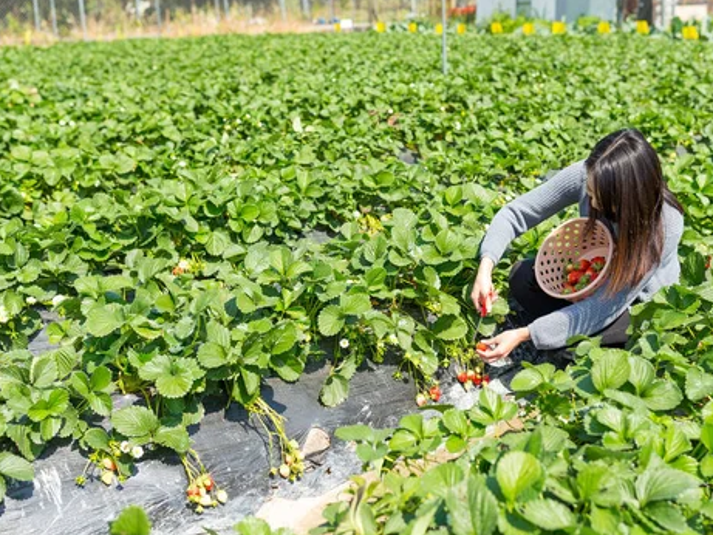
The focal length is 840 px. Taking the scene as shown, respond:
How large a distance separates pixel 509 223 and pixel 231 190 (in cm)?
122

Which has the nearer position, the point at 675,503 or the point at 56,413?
the point at 675,503

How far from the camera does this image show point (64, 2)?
25.5 meters

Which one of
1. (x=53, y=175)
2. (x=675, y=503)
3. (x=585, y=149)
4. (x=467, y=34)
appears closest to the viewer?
(x=675, y=503)

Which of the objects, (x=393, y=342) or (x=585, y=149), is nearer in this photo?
(x=393, y=342)

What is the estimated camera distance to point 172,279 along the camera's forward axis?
9.30 feet

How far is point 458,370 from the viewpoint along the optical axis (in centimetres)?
285

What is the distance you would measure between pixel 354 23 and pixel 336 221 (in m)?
27.4

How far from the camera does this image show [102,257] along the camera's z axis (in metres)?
3.11

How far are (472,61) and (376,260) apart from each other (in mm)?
7229

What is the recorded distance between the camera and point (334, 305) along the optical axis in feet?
8.30

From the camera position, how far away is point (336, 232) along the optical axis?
3767mm

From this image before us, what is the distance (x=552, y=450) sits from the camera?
1.72m

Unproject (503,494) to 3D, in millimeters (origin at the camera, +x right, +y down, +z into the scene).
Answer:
(268, 413, 1521)

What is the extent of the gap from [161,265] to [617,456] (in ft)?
5.44

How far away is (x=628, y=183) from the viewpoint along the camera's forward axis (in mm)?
2504

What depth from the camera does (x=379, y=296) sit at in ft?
8.65

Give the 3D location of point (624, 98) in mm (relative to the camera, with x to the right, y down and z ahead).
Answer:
(2115, -1339, 6503)

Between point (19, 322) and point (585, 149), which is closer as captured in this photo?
point (19, 322)

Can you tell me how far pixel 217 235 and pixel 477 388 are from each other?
111 cm

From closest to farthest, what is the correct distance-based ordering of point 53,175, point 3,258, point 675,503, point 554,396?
point 675,503
point 554,396
point 3,258
point 53,175

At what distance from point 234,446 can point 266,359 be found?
0.28 m

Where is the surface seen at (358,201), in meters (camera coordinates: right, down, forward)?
(0.01, -0.30, 3.83)
